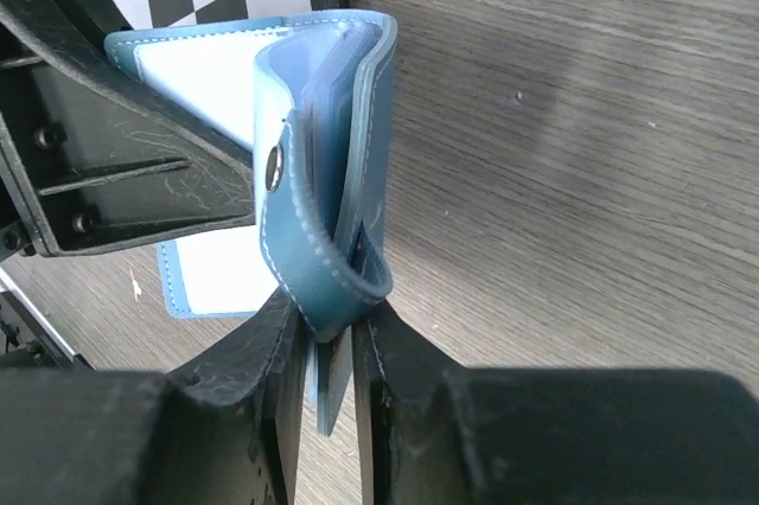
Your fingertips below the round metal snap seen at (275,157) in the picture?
Yes.
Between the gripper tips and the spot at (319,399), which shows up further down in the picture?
The spot at (319,399) is further down in the picture.
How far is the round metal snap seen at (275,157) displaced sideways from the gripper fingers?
Approximately 0.010 meters to the left.
